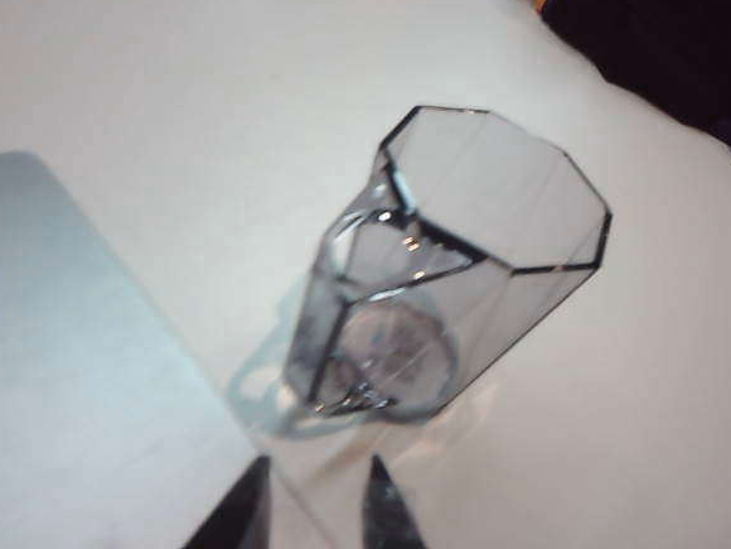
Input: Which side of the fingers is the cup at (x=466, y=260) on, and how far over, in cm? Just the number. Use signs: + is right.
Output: 3.4
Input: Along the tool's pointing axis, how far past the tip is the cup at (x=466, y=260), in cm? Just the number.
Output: 7.3
